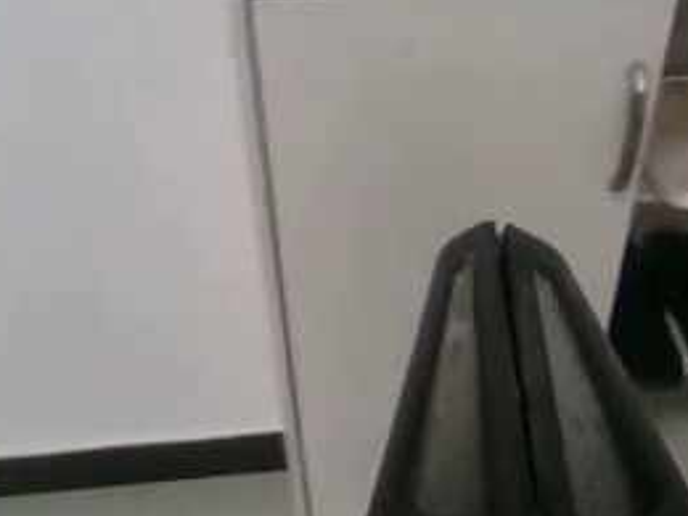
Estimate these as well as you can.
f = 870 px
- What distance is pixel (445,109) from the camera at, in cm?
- Approximately 49.2 centimetres.
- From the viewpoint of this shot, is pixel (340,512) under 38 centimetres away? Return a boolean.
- False
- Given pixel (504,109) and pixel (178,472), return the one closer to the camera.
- Pixel (504,109).
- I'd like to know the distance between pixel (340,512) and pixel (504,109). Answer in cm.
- Approximately 39.0 centimetres.
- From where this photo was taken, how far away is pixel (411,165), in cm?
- Approximately 51.2 centimetres.
